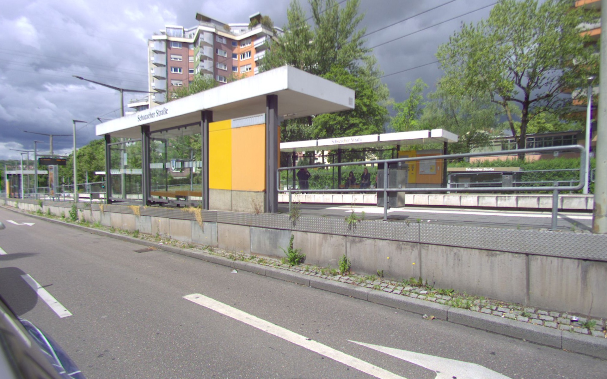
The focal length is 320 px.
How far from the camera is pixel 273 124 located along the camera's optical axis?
616 centimetres

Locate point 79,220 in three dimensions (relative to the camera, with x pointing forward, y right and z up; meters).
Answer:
(14.93, -10.38, -1.49)

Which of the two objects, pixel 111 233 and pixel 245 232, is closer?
pixel 245 232

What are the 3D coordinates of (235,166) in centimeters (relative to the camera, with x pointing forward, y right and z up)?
(698, -140, 46)

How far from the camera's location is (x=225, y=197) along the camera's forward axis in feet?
23.8

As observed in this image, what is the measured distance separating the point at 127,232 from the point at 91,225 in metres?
4.09

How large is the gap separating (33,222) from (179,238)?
1409 cm

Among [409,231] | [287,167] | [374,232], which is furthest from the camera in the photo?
[287,167]

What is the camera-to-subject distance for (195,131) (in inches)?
451

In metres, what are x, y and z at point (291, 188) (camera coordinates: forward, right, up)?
(5.96, -0.14, 0.01)

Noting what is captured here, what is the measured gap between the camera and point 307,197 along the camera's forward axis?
17084 millimetres

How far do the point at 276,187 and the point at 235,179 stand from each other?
3.87 ft

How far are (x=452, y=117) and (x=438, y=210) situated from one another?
31.4 m

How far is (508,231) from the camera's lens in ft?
11.8

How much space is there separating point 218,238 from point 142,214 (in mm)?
4064

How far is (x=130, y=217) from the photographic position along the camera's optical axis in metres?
10.9

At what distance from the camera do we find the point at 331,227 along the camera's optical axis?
5.21m

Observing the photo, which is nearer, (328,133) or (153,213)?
(153,213)

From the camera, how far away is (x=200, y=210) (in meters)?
7.86

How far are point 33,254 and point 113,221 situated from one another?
419cm

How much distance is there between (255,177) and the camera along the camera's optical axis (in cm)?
654

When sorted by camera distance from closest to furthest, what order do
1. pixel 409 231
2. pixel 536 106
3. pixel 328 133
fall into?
pixel 409 231, pixel 536 106, pixel 328 133

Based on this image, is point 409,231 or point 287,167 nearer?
point 409,231
